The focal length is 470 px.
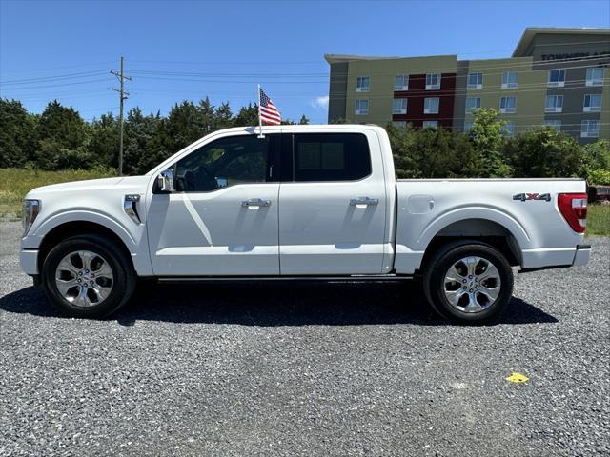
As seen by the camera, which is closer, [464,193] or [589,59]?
[464,193]

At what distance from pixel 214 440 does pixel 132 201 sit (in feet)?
9.07

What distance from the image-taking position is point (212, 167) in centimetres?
480

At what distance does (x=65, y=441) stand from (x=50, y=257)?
2.59 m

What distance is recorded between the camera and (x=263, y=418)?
2947 millimetres

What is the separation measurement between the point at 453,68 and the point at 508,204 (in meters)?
60.7

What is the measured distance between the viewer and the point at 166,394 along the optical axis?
325 cm

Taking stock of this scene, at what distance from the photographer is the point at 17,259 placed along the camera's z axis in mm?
8289

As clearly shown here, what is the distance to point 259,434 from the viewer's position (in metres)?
2.77

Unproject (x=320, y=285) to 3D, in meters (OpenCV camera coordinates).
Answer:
(0.22, 0.78, 6.41)

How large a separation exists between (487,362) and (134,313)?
140 inches

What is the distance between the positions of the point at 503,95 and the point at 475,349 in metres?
61.4

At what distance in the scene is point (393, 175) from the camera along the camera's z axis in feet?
15.5

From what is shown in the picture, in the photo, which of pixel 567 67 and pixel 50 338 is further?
pixel 567 67

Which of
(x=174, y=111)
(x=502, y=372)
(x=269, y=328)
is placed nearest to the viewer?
(x=502, y=372)

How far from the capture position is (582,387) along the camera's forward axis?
3395 mm

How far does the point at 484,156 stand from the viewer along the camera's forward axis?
45094 millimetres

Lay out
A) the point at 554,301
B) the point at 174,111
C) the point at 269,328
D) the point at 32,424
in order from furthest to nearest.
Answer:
the point at 174,111, the point at 554,301, the point at 269,328, the point at 32,424

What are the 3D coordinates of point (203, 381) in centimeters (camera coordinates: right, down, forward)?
(-75, 113, 346)

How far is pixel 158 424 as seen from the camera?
113 inches

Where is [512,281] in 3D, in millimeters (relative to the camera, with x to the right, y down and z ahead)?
(2114, 539, 4762)

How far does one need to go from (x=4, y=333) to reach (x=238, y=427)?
2.85m
